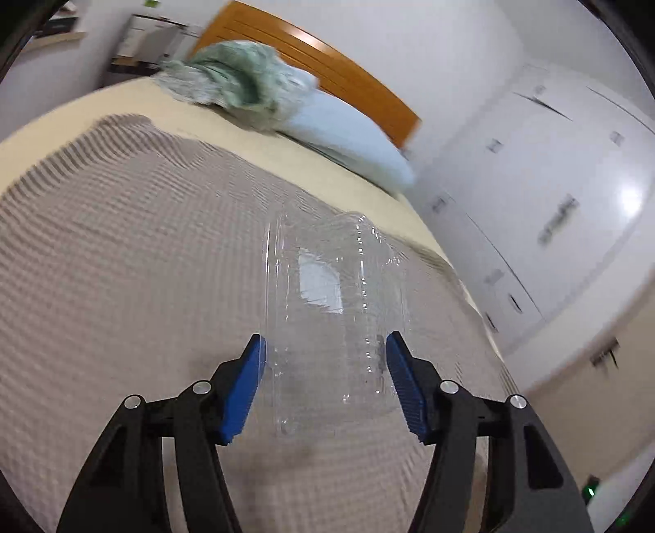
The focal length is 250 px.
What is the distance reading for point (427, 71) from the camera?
1376 mm

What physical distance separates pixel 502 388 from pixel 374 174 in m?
1.124

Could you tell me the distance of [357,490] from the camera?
0.193 meters

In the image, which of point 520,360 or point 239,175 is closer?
point 239,175

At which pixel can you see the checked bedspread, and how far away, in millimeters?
[123, 267], 201 millimeters

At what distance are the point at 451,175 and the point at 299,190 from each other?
185.2 centimetres

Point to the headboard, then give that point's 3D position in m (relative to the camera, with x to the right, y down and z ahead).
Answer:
(328,66), at (0.020, -1.380, 1.231)

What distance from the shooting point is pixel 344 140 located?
105.2cm

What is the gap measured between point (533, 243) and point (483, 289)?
0.473m

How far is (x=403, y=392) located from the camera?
91 mm

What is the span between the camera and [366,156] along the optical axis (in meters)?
1.133

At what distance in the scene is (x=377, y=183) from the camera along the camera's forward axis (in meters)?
1.284

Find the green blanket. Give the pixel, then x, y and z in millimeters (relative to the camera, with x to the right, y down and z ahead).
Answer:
[238, 88], at (-291, -633, 639)

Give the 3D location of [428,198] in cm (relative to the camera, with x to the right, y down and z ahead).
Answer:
(92.5, -70.5, 205.6)

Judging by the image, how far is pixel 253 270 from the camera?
328mm

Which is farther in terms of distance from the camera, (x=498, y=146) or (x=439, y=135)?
(x=439, y=135)

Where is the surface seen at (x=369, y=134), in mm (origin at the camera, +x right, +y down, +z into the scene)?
(227, -730, 1138)

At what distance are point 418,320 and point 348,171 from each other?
0.871m

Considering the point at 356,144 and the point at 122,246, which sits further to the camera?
the point at 356,144

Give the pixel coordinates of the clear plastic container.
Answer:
[334,316]

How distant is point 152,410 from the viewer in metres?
0.063
